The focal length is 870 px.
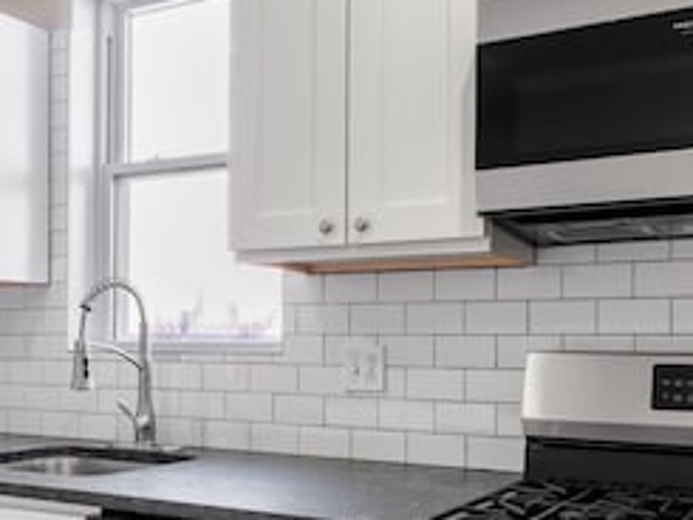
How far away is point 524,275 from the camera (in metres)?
2.04

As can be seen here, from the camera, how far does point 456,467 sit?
2.07 metres

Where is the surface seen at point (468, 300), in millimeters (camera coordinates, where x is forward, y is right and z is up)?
(2117, 303, -105)

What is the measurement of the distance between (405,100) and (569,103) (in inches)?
14.8

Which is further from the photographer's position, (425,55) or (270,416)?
(270,416)

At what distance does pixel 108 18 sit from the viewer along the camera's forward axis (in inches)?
119

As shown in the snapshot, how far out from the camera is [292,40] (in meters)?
2.05

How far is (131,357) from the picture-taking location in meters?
2.58

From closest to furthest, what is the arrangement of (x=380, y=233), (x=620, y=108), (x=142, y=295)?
(x=620, y=108) < (x=380, y=233) < (x=142, y=295)

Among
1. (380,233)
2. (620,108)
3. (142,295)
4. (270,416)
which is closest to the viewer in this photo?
(620,108)

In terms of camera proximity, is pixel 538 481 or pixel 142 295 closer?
pixel 538 481

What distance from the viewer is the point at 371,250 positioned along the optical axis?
1.93m

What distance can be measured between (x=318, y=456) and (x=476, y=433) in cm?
47

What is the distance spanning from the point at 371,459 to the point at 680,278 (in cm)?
89

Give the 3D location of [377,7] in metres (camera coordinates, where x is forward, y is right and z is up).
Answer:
(1.94, 0.07, 0.53)

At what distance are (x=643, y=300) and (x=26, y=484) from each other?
1394 millimetres

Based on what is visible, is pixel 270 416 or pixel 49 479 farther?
pixel 270 416

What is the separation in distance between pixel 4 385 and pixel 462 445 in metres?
1.69

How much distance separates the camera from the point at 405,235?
6.11 ft

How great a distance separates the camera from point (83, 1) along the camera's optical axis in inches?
118

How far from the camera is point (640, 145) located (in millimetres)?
1566

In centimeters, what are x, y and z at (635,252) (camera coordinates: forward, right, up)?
(191, 65, 1)

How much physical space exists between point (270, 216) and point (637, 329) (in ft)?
2.86
